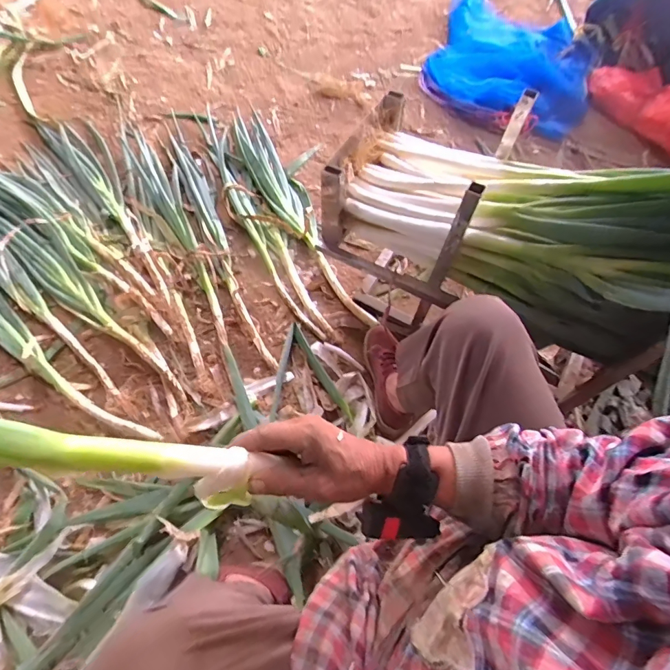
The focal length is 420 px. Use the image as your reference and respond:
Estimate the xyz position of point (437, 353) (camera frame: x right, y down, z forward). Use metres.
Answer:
(0.139, 0.025, 0.560)

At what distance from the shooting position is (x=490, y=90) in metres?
1.17

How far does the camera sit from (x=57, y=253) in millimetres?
997

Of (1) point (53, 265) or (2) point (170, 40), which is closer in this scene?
(1) point (53, 265)

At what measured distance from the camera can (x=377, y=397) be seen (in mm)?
869

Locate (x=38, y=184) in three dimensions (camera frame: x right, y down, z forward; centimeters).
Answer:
(-79.8, -40.5, 111.9)

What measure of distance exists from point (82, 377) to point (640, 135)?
140.5 cm

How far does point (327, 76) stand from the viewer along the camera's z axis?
135.5cm

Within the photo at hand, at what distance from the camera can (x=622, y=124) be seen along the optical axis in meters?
1.04

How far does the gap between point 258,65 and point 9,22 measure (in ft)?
2.75

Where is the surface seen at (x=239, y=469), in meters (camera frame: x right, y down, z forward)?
(-0.079, 0.111, 0.342)

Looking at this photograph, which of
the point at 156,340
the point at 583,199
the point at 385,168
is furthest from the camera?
the point at 156,340

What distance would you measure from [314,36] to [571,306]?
4.403ft

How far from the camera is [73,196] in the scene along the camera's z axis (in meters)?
1.10

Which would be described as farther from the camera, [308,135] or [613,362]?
[308,135]

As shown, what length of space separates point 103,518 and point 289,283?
0.60m

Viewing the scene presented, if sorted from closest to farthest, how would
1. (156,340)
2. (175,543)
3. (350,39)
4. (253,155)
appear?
(175,543), (156,340), (253,155), (350,39)

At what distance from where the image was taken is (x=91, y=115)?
1268 mm

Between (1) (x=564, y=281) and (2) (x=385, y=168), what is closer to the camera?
(1) (x=564, y=281)

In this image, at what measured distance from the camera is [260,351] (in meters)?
0.92

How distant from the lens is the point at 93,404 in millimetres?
847

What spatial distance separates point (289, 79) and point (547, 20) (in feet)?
2.74

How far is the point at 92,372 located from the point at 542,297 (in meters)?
0.91
